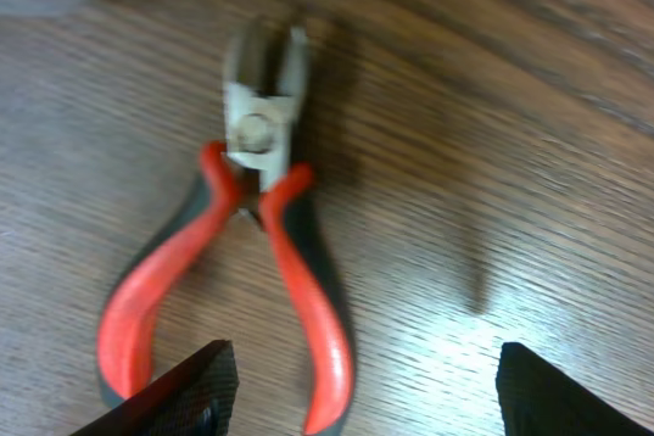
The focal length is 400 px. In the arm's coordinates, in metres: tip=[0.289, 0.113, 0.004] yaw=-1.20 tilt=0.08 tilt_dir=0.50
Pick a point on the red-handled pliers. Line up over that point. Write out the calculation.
Red-handled pliers: at (261, 115)
Where the gripper would land: (362, 322)
Error right in the image: about -0.021 m
Error up in the image: about 0.056 m
Image right, in the arm's axes = (cos(yaw), sin(yaw)) = (cos(-1.20), sin(-1.20)) = (0.362, -0.932)
Image up, in the arm's axes = (-sin(yaw), cos(yaw)) = (0.932, 0.362)
Move = error right * image right + error up * image up = -0.021 * (0.362, -0.932) + 0.056 * (0.932, 0.362) = (0.045, 0.040) m
New position = tip + move = (0.289, 0.113) + (0.045, 0.040) = (0.334, 0.153) m
Distance to move = sqrt(0.045^2 + 0.040^2) = 0.060 m
Already lined up (within 0.02 m)? 0.060 >= 0.02, so no
